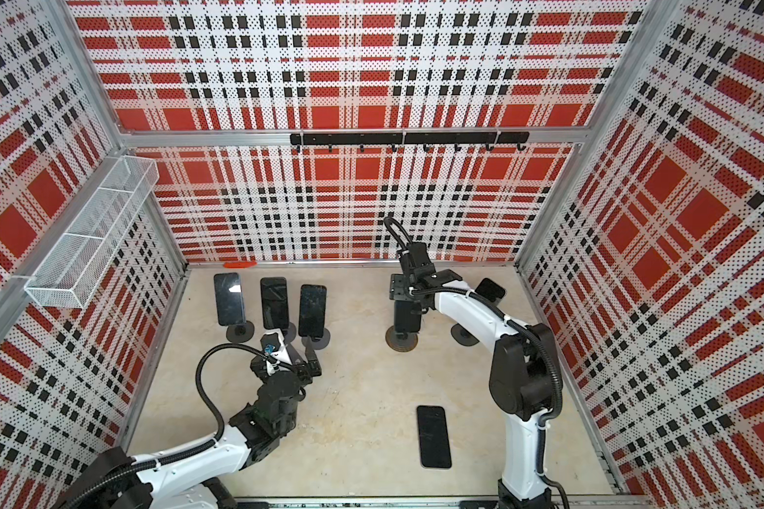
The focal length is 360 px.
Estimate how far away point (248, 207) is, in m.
1.116
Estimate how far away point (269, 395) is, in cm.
59.7
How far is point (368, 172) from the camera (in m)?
1.021
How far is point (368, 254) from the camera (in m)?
1.271
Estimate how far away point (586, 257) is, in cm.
96.0
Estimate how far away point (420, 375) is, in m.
0.967
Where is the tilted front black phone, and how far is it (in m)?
(434, 446), 0.843 m
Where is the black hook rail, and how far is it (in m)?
(489, 139), 0.894 m
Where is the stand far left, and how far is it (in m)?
(237, 333), 1.052 m
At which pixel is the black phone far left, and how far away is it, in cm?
(224, 284), 99.2 cm
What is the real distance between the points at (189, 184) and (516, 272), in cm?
108.4
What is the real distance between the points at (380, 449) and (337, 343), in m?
0.311
